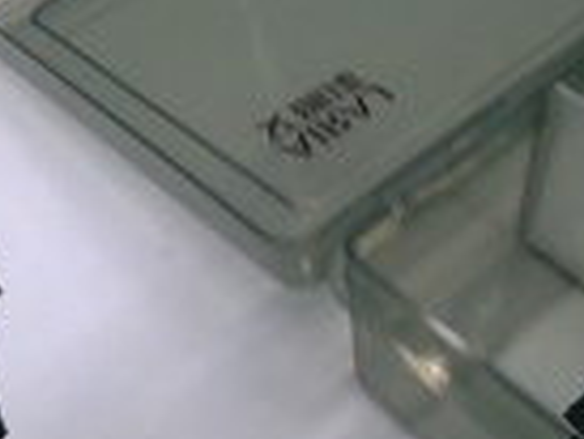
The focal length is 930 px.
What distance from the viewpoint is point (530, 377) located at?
6.70 inches

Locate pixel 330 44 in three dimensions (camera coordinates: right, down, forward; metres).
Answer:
(0.009, -0.043, 0.233)

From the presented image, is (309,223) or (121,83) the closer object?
(309,223)

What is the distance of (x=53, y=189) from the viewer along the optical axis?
20.8cm

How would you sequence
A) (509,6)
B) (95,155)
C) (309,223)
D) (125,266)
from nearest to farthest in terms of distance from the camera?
(309,223) < (125,266) < (95,155) < (509,6)

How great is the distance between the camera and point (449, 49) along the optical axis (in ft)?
0.75

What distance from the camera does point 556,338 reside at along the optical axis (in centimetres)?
17.5

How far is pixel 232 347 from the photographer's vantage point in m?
0.18

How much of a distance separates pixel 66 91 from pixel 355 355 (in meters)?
0.10

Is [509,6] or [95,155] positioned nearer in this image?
[95,155]

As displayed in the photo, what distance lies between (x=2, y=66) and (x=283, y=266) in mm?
105

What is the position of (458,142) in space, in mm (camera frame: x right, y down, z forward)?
(25, -12, 147)

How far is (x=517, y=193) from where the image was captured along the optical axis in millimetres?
193

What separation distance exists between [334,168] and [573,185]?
47mm

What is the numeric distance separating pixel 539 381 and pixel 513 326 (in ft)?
0.04

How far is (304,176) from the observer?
0.19 m

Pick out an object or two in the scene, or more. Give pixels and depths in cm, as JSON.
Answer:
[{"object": "box wall", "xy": [436, 343], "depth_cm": 13.0}]

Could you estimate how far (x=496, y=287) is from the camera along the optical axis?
0.600ft
